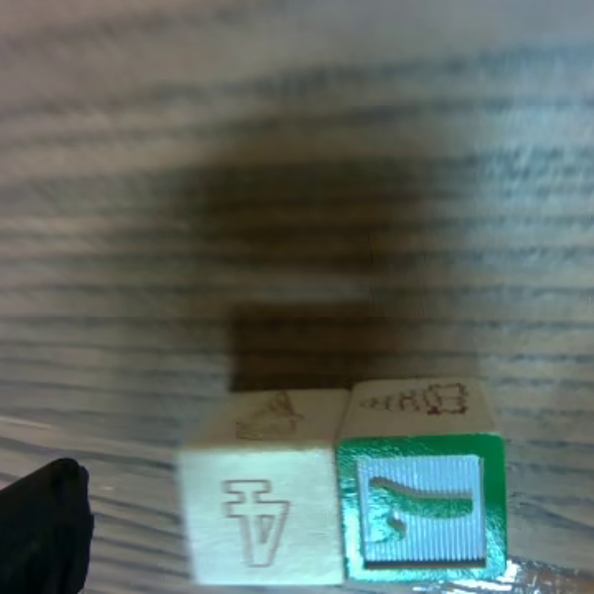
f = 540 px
### Sideways adjustment for the cube at (256, 462)?
Left 0.020 metres

### What advance is still needed to bring the fingertips level with the cube at (256, 462)?
Approx. 0.006 metres

### How much do I need to move up or down, in my own frame, to center the gripper on the cube at (256, 462)?
Up 0.001 metres

